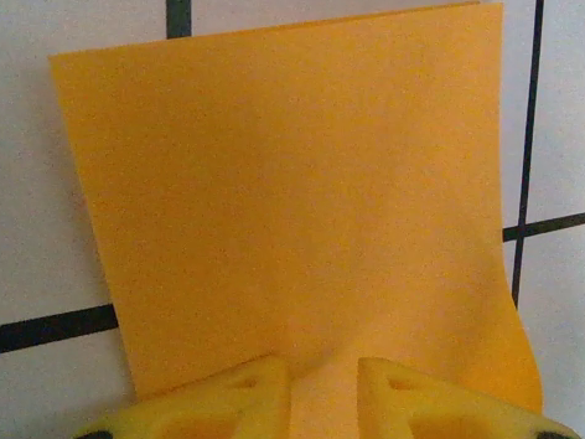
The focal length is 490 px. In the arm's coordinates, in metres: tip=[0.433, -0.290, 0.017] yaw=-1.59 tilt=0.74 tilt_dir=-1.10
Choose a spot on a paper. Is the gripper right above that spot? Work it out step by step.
Paper: pixel (293, 182)
Spot straight below the gripper: (306, 370)
Error right in the picture ≈ -0.004 m
Error up in the picture ≈ 0.037 m
Picture right, in the arm's axes = (cos(yaw), sin(yaw)) = (cos(-1.59), sin(-1.59)) = (-0.019, -1.000)
Picture up, in the arm's axes = (-sin(yaw), cos(yaw)) = (1.000, -0.019)
Move = error right * picture right + error up * picture up = -0.004 * (-0.019, -1.000) + 0.037 * (1.000, -0.019) = (0.037, 0.003) m
New position = tip + move = (0.433, -0.290) + (0.037, 0.003) = (0.470, -0.287) m
Distance to move = sqrt(0.037^2 + 0.003^2) = 0.037 m
Lined up (within 0.02 m)? 0.037 >= 0.02, so no
